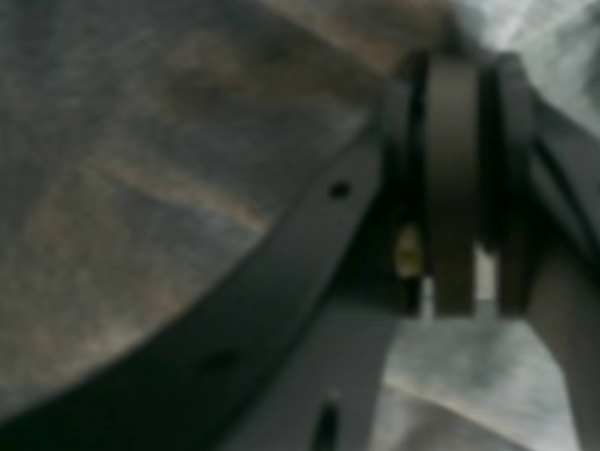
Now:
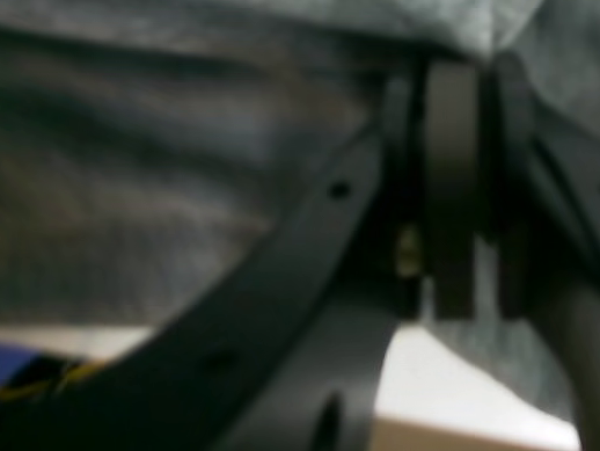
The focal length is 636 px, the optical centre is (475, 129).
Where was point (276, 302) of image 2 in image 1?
on the gripper
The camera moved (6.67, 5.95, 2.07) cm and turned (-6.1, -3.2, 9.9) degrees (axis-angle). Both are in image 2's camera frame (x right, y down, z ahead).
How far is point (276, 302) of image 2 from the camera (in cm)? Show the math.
Same point in image 1: it moves with the camera, so can't triangulate
Depth ≈ 6.5 cm
